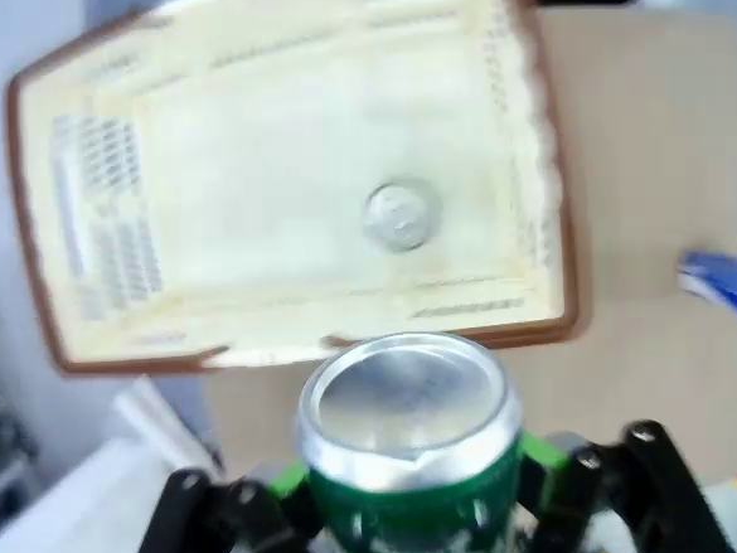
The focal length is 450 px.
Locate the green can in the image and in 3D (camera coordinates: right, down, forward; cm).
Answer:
(411, 460), at (0.9, 3.9, 9.2)

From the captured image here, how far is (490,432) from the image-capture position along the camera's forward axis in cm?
9.7

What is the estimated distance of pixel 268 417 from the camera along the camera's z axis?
50.7cm

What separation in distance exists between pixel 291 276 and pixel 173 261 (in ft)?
0.47

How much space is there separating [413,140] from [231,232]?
8.28 inches

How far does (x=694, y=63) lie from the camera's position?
0.36 m

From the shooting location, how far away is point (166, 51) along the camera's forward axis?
1.005ft

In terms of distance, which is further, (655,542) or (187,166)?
(187,166)

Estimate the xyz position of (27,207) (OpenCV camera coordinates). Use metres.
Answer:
(-0.262, -0.057, 0.279)

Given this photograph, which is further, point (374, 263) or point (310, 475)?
point (374, 263)

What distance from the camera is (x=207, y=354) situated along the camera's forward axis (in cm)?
28.5

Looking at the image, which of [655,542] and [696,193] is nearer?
[655,542]

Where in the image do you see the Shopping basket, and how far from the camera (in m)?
(301, 339), 0.288 m

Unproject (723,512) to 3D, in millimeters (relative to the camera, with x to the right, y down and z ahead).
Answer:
(671, 432, 583)

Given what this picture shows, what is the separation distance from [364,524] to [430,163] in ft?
1.23

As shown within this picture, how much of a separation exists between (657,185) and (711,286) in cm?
11.7

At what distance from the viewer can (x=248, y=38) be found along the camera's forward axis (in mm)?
327

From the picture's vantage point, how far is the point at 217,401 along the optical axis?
513 mm

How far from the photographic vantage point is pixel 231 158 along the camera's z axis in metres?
0.45
